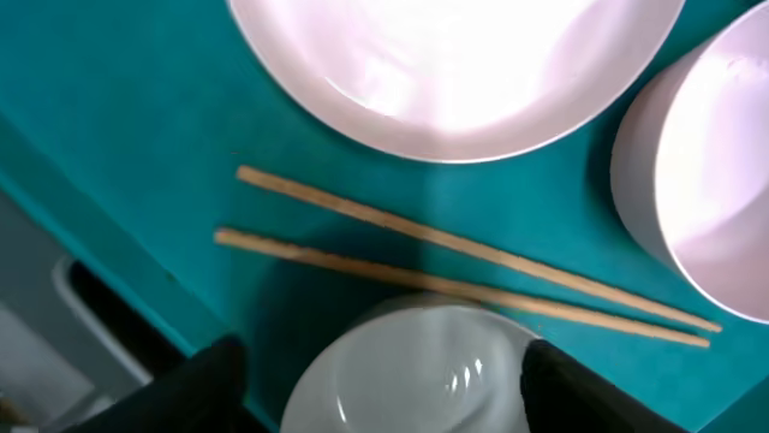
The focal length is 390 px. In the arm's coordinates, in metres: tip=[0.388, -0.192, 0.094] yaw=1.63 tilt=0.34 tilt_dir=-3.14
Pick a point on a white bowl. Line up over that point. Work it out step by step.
White bowl: pixel (690, 160)
Where the gripper would land: (380, 267)
Error right in the image ≈ 0.143 m
Error up in the image ≈ 0.052 m
Image right, in the arm's axes = (cos(yaw), sin(yaw)) = (cos(1.63), sin(1.63)) = (-0.059, 0.998)
Image up, in the arm's axes = (-sin(yaw), cos(yaw)) = (-0.998, -0.059)
Move = error right × image right + error up × image up = 0.143 × (-0.059, 0.998) + 0.052 × (-0.998, -0.059) = (-0.060, 0.140) m
New position = tip + move = (0.388, -0.192) + (-0.060, 0.140) = (0.328, -0.052) m
Length of the move = √((-0.060)² + 0.140²) = 0.152 m
Lined up to begin with (within 0.02 m)? 0.152 ≥ 0.02, so no
